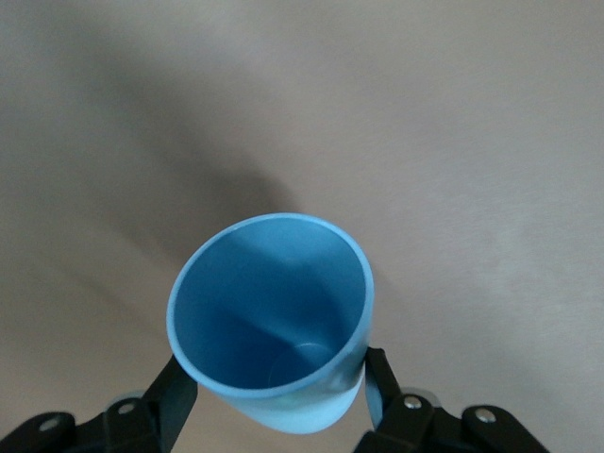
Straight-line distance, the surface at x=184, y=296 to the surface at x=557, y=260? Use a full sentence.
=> The estimated distance from the surface at x=557, y=260 to the surface at x=184, y=296 is 21.8 centimetres.
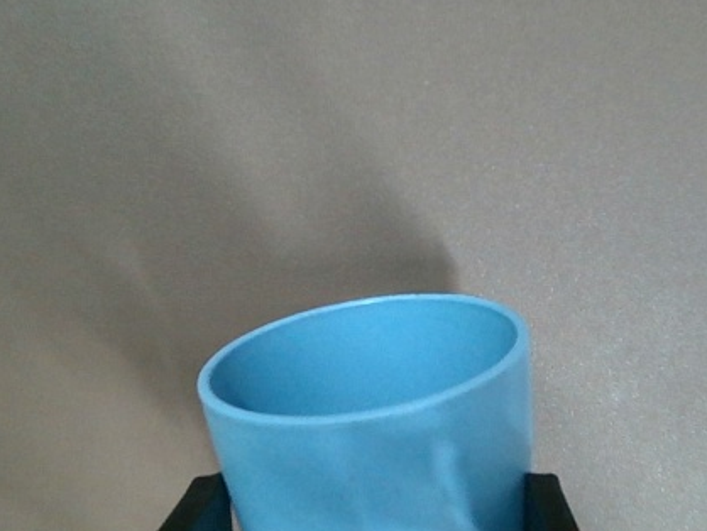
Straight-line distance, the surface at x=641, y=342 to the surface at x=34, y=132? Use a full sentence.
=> The estimated distance from the surface at x=34, y=132 to the surface at x=641, y=342 is 18.7 centimetres.
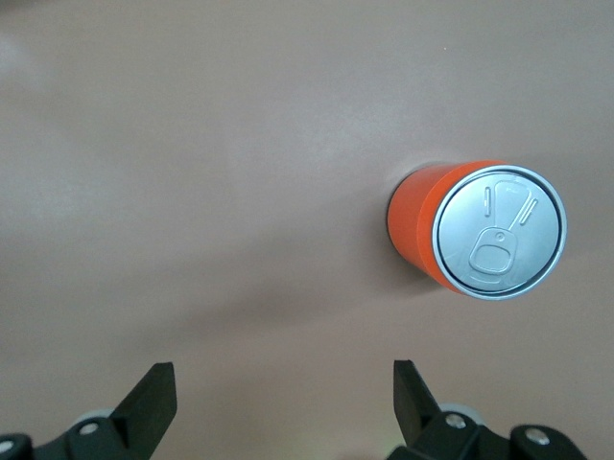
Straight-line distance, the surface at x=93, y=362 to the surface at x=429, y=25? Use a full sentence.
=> The estimated distance from the surface at x=429, y=25 to the surface at x=93, y=362 is 83.1 centimetres.
